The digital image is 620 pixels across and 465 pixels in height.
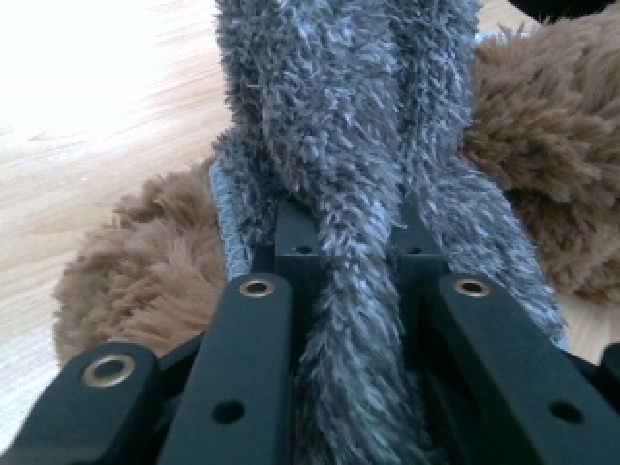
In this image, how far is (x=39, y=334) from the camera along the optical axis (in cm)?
17.6

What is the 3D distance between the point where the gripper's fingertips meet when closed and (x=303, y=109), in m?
0.027

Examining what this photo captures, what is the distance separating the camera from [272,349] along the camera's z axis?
0.061 meters

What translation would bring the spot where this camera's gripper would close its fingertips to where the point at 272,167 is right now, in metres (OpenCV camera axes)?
(-0.016, -0.013, 0.008)

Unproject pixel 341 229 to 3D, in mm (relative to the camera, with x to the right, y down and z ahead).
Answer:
(7, -1, 88)

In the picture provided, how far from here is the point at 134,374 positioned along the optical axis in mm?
60

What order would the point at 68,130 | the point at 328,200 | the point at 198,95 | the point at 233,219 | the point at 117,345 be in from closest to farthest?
the point at 117,345 < the point at 328,200 < the point at 233,219 < the point at 68,130 < the point at 198,95

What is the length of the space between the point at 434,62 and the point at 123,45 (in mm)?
245

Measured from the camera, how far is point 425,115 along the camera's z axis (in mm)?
111

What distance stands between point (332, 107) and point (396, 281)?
0.140ft

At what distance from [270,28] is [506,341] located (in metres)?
0.085

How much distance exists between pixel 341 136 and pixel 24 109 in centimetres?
22.2

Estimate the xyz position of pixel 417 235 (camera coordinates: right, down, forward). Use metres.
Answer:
(0.023, 0.001, 0.089)

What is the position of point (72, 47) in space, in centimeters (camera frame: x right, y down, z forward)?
(-15.2, -11.8, 26.8)

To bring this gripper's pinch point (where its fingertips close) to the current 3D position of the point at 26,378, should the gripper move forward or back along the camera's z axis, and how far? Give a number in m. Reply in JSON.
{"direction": "forward", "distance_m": 0.059}

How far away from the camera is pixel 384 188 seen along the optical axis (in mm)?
94

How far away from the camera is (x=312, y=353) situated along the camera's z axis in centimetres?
8.0

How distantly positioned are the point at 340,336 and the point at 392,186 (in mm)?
37

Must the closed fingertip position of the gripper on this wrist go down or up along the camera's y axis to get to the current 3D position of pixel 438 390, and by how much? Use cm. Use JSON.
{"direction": "down", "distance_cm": 3.2}

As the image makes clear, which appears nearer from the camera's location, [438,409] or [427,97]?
[438,409]

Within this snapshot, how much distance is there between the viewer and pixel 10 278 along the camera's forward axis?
0.185 m

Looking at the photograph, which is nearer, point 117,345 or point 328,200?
point 117,345

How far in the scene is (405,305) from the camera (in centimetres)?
8.4

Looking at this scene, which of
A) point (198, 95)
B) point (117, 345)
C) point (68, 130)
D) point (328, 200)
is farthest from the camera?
point (198, 95)

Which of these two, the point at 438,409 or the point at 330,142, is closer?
the point at 438,409

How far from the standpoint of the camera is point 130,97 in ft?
0.845
